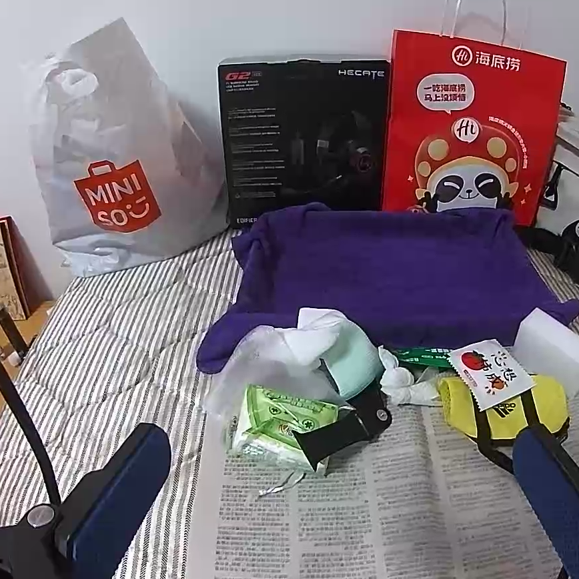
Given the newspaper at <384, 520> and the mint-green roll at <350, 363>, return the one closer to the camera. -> The newspaper.
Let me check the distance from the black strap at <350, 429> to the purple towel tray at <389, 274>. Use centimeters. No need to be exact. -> 23 cm.
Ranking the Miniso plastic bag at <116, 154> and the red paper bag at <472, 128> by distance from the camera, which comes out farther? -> The red paper bag.
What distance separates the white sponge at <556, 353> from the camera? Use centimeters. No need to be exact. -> 33 cm.
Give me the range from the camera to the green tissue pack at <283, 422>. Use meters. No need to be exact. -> 0.29 m.
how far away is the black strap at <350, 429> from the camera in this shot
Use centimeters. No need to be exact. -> 30 cm.
